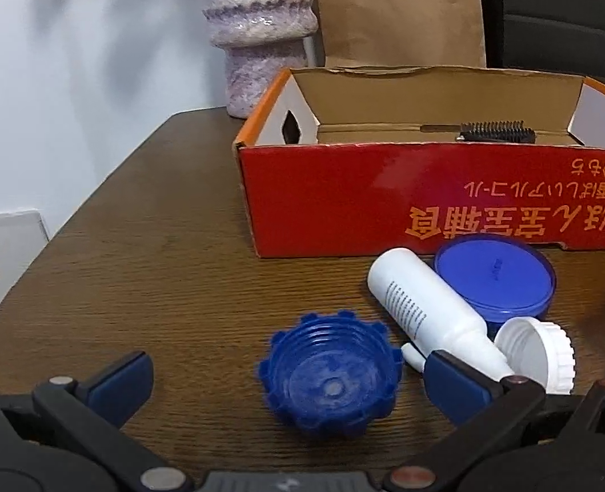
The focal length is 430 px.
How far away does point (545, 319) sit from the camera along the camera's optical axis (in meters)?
0.188

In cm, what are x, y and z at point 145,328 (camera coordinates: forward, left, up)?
(21.0, 8.2, -4.3)

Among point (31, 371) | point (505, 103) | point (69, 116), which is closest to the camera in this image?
point (31, 371)

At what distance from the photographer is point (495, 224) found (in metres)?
0.224

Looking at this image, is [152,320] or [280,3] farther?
[280,3]

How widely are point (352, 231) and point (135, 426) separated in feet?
0.491

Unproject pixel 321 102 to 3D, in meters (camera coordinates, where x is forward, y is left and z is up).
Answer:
(0.415, -0.020, 0.145)

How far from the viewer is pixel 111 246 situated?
283 mm

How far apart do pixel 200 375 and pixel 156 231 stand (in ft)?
0.471

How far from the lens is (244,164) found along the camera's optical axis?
0.216 meters

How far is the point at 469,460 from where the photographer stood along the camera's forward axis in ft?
0.209

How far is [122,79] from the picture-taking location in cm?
58.3

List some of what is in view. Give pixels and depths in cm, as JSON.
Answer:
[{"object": "red cardboard box", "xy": [435, 205], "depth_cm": 22.0}, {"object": "blue ridged cap", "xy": [329, 388], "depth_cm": 15.2}, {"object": "white bottle", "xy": [429, 308], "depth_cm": 16.9}, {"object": "blue lid", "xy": [495, 276], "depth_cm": 19.6}]

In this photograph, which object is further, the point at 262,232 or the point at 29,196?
the point at 29,196

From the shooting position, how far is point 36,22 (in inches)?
20.64

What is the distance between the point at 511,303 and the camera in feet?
0.598

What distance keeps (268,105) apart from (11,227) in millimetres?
746

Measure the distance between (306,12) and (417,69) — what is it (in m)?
0.153
